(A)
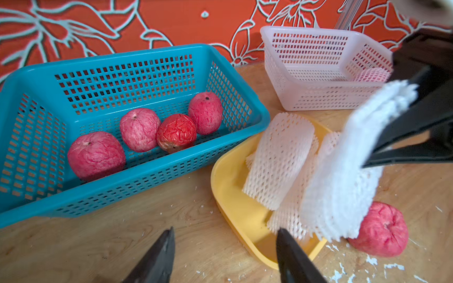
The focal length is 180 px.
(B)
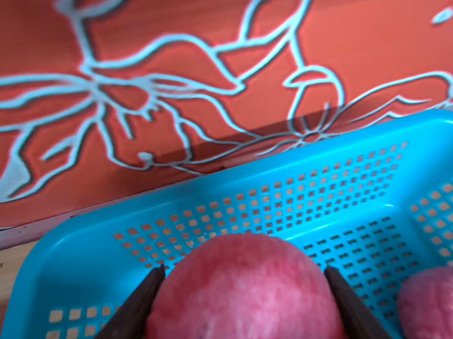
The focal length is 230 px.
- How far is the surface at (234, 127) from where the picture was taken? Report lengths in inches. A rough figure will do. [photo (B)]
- 10 in
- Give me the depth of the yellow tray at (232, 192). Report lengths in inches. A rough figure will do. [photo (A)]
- 12 in
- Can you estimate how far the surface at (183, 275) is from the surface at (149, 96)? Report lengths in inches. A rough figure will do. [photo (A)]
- 13 in
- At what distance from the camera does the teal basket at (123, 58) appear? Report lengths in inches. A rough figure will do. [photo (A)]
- 13 in
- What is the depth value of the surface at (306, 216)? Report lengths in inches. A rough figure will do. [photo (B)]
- 9 in
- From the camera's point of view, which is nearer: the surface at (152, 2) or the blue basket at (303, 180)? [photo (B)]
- the surface at (152, 2)
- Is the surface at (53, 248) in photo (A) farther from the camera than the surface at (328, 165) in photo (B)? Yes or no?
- yes
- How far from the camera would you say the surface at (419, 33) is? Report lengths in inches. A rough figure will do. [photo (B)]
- 8 in
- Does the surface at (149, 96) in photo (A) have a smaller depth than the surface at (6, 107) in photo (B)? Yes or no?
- no
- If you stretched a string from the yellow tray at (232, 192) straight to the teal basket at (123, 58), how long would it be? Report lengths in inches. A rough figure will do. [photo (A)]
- 12 in
